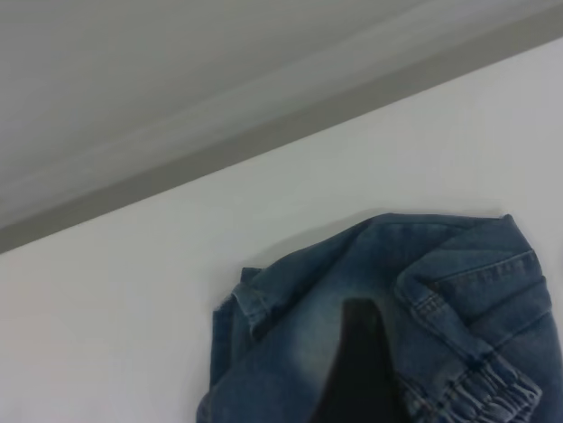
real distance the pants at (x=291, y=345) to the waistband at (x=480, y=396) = 15 centimetres
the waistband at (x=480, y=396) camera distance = 42 centimetres
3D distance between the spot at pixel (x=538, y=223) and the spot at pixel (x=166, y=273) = 33 centimetres
